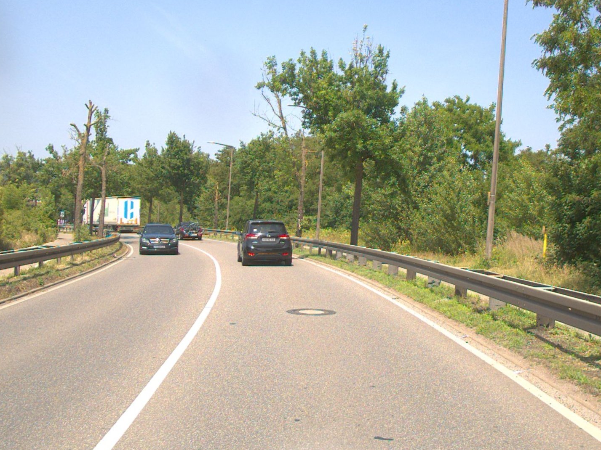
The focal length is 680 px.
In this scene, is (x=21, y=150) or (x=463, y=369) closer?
(x=463, y=369)

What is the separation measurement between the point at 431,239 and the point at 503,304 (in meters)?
23.3

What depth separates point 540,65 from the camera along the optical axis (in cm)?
1216

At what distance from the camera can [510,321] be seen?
928 cm

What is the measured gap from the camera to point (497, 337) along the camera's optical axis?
8597 millimetres

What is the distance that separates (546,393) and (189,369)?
11.8ft

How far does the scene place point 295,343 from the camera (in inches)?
338

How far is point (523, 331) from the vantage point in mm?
8565

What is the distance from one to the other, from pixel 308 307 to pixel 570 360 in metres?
5.82

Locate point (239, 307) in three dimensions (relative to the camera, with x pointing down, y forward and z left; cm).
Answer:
(141, 1224, 110)

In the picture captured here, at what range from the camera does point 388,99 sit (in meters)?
25.8

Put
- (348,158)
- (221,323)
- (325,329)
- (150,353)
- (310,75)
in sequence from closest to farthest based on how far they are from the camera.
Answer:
(150,353), (325,329), (221,323), (348,158), (310,75)

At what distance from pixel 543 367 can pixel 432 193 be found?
26.7 metres

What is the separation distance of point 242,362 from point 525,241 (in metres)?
17.9

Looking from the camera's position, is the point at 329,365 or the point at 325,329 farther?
the point at 325,329

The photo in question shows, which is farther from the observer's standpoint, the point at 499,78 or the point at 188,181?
the point at 188,181

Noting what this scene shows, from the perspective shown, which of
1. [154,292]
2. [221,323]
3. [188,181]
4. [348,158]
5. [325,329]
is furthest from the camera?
[188,181]

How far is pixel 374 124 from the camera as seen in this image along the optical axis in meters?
24.2

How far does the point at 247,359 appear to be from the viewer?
751 cm

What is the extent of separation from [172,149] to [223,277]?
5489cm

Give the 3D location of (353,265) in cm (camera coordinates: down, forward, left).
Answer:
(124, 2181, -172)

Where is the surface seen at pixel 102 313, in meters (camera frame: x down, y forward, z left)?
(1.40, 11.39, 3.25)

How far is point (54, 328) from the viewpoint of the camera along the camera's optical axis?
389 inches
